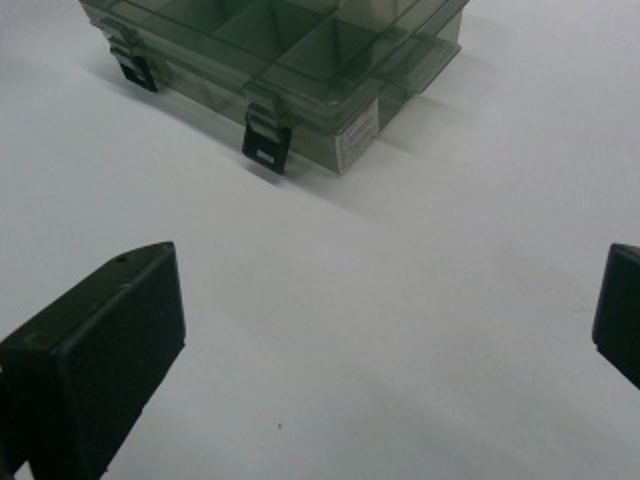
Of pixel (423,385) and pixel (143,225), the shallower in depth is pixel (423,385).
Pixel (475,227) appears at a camera distance of 204 millimeters.
Looking at pixel (471,97) and pixel (417,283), what sits nearer the lens is pixel (417,283).
Measured point to point, pixel (423,385) and pixel (471,97) are 168 millimeters apart.
